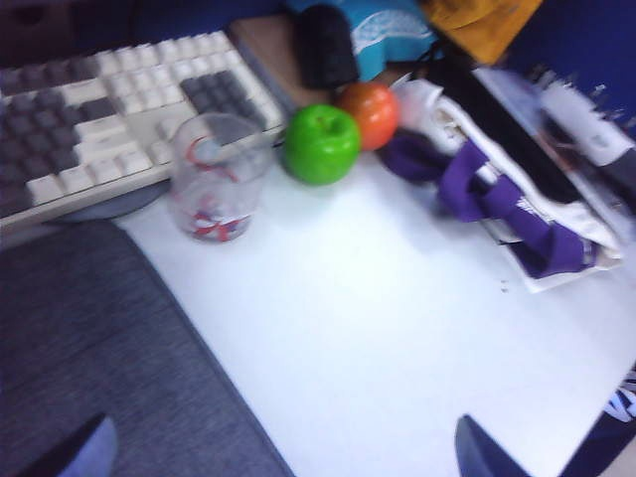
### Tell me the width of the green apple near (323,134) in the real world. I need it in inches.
approximately 2.9 inches

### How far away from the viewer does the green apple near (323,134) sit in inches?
approximately 17.3 inches

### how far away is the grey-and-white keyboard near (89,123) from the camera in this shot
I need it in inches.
approximately 15.0 inches

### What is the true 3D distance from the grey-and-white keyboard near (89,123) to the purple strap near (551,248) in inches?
approximately 18.1 inches

